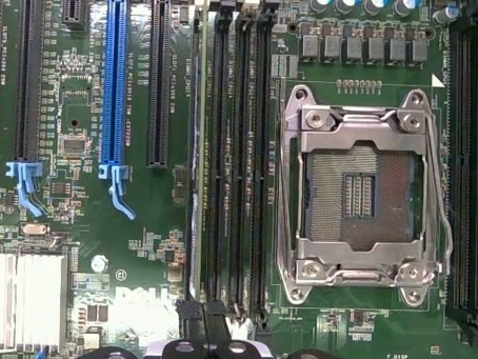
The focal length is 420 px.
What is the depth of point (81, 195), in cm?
19.5
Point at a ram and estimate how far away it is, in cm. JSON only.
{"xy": [197, 157], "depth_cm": 19.3}
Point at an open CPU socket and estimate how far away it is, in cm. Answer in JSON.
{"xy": [360, 188], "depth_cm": 19.4}
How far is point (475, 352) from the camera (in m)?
0.196
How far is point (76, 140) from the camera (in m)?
0.196
